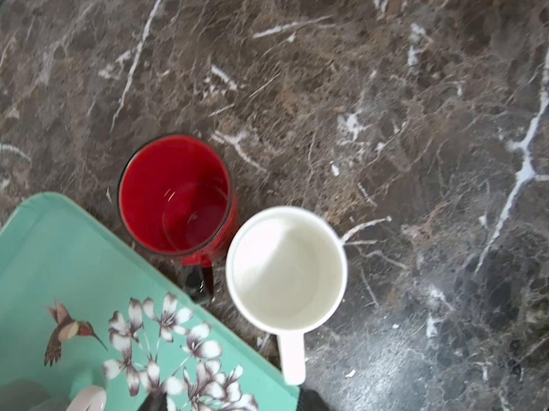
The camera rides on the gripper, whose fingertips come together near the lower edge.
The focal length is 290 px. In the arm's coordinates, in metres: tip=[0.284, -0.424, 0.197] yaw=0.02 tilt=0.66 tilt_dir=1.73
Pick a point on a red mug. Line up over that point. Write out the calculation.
Red mug: at (175, 193)
Going straight down, the gripper lands at: (254, 337)
Error right in the picture ≈ -0.072 m
Error up in the picture ≈ 0.129 m
Picture right, in the arm's axes = (cos(yaw), sin(yaw)) = (cos(0.02), sin(0.02)) = (1.000, 0.020)
Picture up, in the arm's axes = (-sin(yaw), cos(yaw)) = (-0.020, 1.000)
Move = error right · picture right + error up · picture up = -0.072 · (1.000, 0.020) + 0.129 · (-0.020, 1.000) = (-0.075, 0.128) m
New position = tip + move = (0.284, -0.424) + (-0.075, 0.128) = (0.209, -0.296) m
Distance to move = √((-0.075)² + 0.128²) = 0.148 m
Lined up before moving (within 0.02 m)? 0.148 ≥ 0.02, so no
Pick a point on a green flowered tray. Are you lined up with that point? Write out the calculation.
Green flowered tray: at (56, 283)
Going straight down, the gripper lands at: (254, 337)
Error right in the picture ≈ -0.204 m
Error up in the picture ≈ 0.051 m
Picture right, in the arm's axes = (cos(yaw), sin(yaw)) = (cos(0.02), sin(0.02)) = (1.000, 0.020)
Picture up, in the arm's axes = (-sin(yaw), cos(yaw)) = (-0.020, 1.000)
Move = error right · picture right + error up · picture up = -0.204 · (1.000, 0.020) + 0.051 · (-0.020, 1.000) = (-0.205, 0.047) m
New position = tip + move = (0.284, -0.424) + (-0.205, 0.047) = (0.079, -0.377) m
Distance to move = √((-0.205)² + 0.047²) = 0.210 m
Lined up (within 0.02 m)? 0.210 ≥ 0.02, so no
